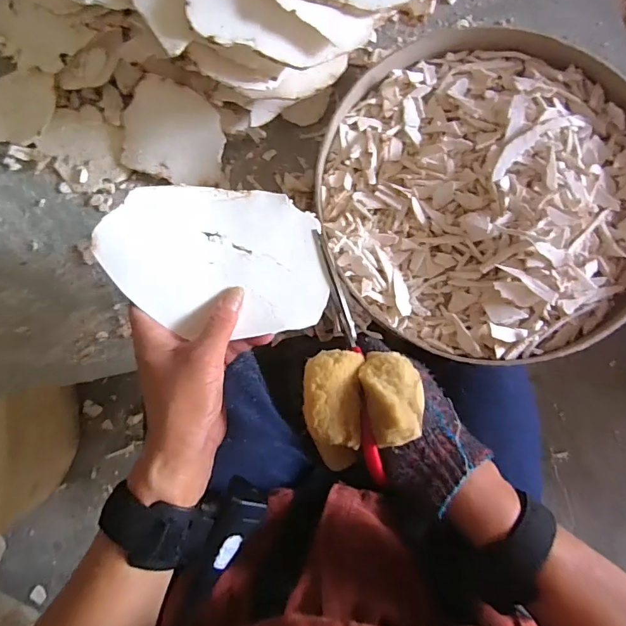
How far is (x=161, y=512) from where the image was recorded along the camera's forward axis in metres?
0.291

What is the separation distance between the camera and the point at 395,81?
410mm

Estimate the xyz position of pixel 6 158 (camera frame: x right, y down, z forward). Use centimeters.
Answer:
(-31.4, -16.3, 46.9)

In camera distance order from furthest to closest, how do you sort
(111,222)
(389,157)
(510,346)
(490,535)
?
1. (389,157)
2. (510,346)
3. (111,222)
4. (490,535)

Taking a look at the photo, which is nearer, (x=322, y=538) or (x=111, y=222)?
(x=111, y=222)

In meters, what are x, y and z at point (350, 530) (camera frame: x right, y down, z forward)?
(0.031, 0.168, 0.378)

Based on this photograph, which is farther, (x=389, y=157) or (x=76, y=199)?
(x=76, y=199)

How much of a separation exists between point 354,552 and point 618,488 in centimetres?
73.8

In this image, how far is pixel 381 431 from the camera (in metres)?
0.290

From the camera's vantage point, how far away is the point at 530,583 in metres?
0.281

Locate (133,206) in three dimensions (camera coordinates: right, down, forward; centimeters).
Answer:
(-13.3, -8.2, 33.7)

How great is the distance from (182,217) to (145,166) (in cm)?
13.7

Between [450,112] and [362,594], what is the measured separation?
398 millimetres

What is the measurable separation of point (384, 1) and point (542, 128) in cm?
17.2

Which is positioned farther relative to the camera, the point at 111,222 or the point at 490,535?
the point at 111,222

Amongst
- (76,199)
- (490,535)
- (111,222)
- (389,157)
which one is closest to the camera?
(490,535)

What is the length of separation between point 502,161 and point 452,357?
173 millimetres

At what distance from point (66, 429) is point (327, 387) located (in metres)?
0.819

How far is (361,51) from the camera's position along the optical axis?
0.437m

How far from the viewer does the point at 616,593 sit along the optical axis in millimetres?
271

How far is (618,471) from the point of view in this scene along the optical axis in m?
0.854

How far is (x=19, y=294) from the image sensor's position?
457 mm

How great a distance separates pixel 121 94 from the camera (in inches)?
18.02
